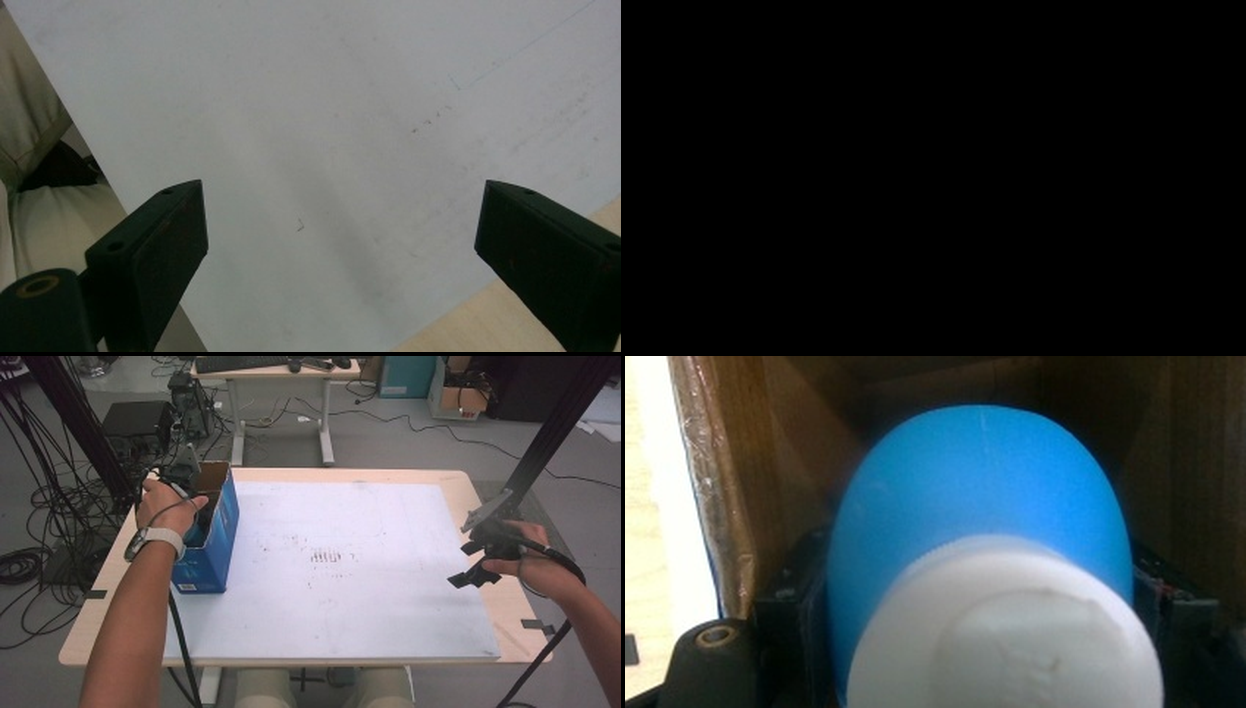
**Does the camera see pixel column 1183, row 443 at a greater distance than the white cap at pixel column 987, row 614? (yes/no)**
yes

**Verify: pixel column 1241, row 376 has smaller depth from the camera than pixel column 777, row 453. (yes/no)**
yes

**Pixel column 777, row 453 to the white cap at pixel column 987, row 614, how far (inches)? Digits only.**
2.1

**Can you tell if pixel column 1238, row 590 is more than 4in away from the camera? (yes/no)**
no

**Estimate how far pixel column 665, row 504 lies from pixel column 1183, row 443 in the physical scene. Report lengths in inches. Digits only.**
10.9

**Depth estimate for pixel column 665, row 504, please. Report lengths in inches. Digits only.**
10.1

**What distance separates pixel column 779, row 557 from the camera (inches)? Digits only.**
3.2

